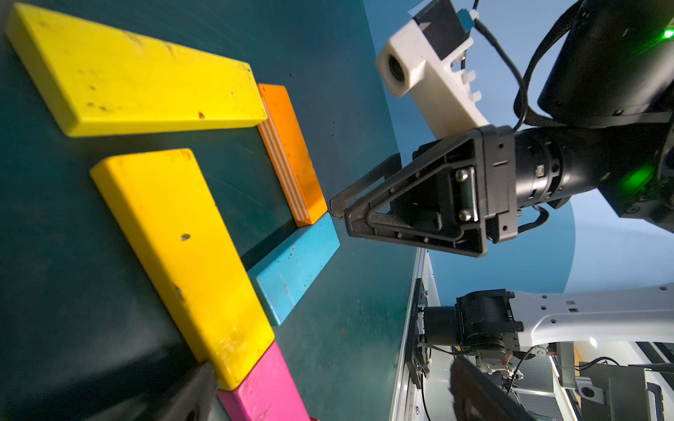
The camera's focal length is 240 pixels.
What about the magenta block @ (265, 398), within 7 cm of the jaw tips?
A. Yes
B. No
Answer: A
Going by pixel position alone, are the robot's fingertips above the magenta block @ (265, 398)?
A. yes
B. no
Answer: A
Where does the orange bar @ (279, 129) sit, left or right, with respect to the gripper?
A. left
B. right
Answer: A
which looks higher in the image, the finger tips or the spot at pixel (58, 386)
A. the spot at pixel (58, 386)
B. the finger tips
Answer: B
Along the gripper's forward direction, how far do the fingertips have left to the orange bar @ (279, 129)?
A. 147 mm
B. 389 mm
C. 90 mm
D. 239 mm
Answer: C
